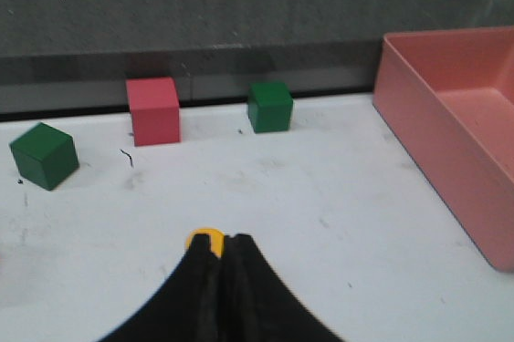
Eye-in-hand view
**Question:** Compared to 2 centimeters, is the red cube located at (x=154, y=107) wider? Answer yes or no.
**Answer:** Yes

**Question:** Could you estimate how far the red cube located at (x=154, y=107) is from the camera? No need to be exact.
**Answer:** Estimated at 0.53 meters.

